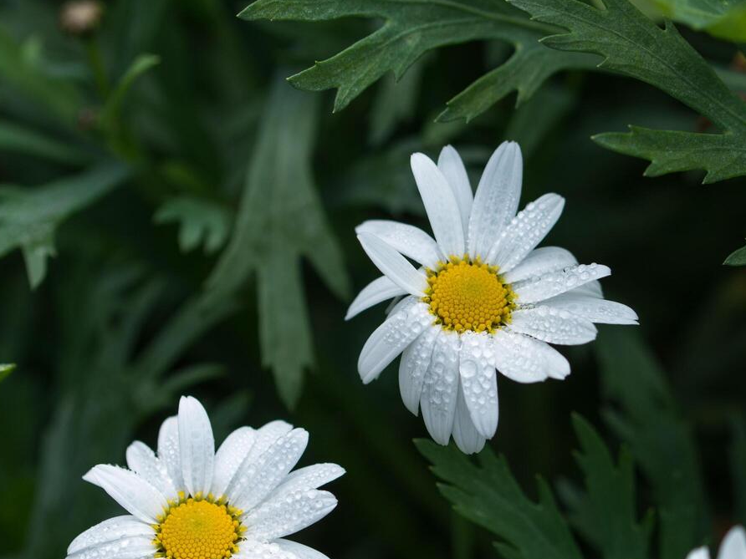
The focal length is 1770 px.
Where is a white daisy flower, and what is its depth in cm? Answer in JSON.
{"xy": [474, 297], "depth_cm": 25.9}
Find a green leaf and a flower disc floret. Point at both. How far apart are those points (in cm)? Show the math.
Green leaf: pixel (283, 238), depth: about 33.3 cm
Flower disc floret: pixel (468, 296), depth: about 25.9 cm
Offset in the image plane: about 3.8 cm
Depth offset = 33.3 - 25.9 = 7.4 cm
Total distance = sqrt(offset in the image plane^2 + depth offset^2) = sqrt(3.8^2 + 7.4^2) = 8.3 cm
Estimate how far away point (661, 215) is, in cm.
40.5
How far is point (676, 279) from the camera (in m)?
0.423
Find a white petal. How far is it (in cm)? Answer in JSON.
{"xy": [495, 199], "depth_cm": 26.4}
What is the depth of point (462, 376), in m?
0.253
